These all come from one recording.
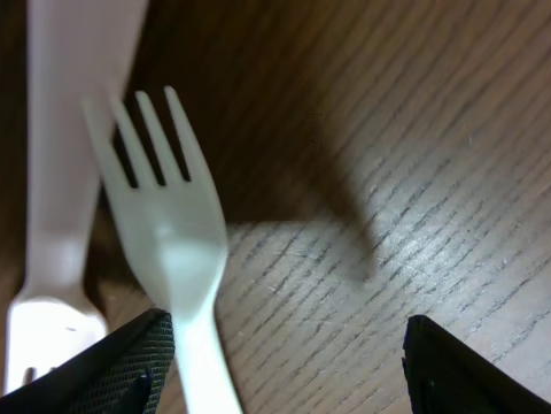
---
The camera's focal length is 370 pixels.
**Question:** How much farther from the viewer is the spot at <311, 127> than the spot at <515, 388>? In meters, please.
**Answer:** 0.029

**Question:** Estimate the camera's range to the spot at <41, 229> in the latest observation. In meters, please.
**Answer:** 0.098

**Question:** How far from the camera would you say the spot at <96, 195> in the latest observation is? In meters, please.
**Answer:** 0.095

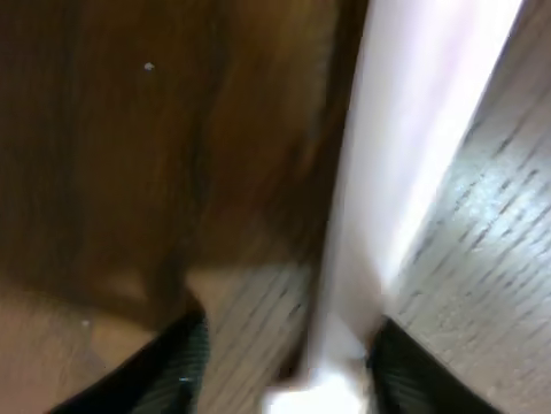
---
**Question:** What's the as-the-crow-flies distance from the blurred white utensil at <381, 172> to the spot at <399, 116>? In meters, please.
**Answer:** 0.012

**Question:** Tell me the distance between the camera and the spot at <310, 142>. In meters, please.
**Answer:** 0.072

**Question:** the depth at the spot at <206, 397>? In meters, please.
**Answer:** 0.111

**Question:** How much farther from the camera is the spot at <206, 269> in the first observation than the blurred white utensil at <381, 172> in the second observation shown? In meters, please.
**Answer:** 0.028

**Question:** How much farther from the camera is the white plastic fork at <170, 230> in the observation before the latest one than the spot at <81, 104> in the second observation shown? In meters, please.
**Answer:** 0.029

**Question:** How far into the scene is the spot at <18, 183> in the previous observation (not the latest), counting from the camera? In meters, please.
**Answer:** 0.092

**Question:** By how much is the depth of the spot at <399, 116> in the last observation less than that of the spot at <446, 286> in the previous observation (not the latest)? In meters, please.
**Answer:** 0.043

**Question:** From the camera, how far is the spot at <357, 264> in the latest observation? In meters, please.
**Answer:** 0.086

